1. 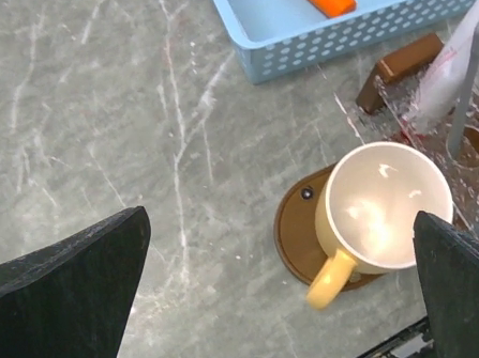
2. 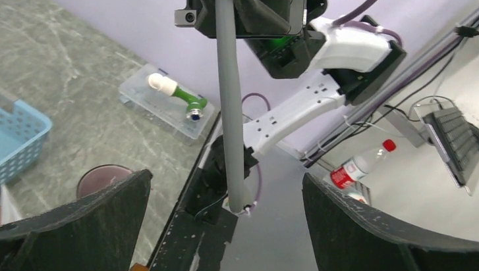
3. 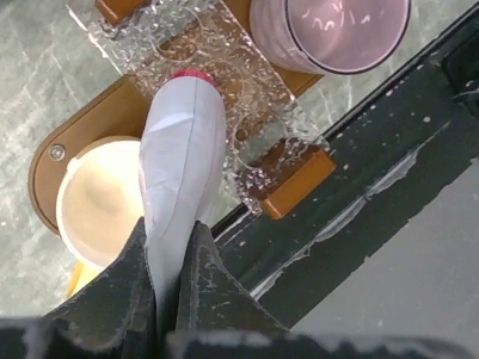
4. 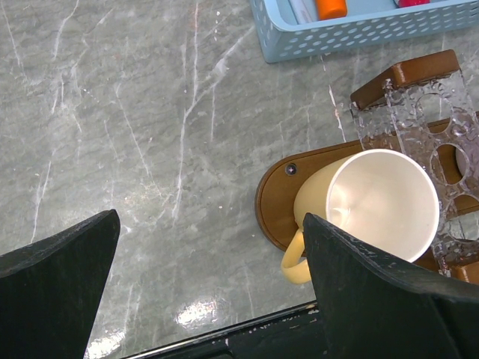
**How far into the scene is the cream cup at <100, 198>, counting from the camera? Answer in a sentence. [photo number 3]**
The camera is separated from the cream cup at <100, 198> by 33.3 cm.

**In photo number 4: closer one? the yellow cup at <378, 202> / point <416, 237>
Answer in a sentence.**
Of the yellow cup at <378, 202> and point <416, 237>, the camera is closer to point <416, 237>.

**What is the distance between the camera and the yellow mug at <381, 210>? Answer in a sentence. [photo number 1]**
The camera sees the yellow mug at <381, 210> at a depth of 36.1 cm.

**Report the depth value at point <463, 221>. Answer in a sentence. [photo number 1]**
Point <463, 221> has a depth from the camera of 32.2 cm.

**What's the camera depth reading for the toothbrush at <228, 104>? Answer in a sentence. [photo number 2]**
The range from the camera to the toothbrush at <228, 104> is 12.4 cm.

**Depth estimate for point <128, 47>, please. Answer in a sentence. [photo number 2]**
The camera is separated from point <128, 47> by 79.0 cm.

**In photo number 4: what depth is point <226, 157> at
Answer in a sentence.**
Measured from the camera, point <226, 157> is 33.7 cm away.

